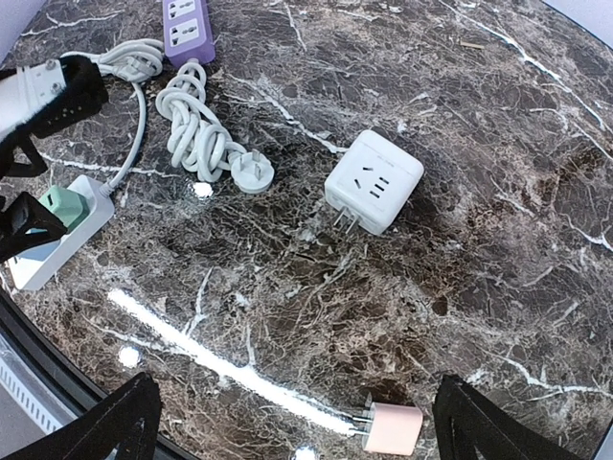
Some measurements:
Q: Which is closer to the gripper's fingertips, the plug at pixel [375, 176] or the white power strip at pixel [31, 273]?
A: The plug.
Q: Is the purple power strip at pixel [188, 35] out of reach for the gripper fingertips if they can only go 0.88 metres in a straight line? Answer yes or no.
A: No.
